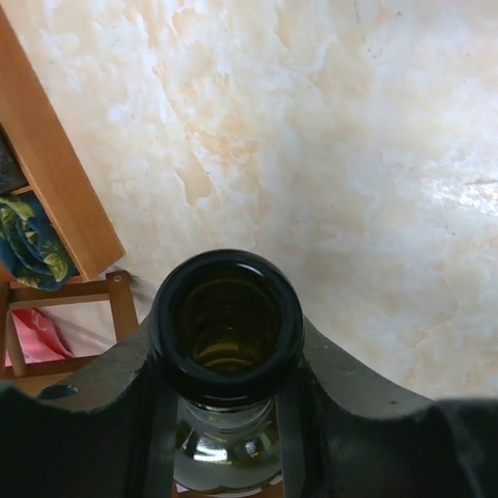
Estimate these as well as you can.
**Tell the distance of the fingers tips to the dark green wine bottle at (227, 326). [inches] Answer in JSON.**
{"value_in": 1.5}

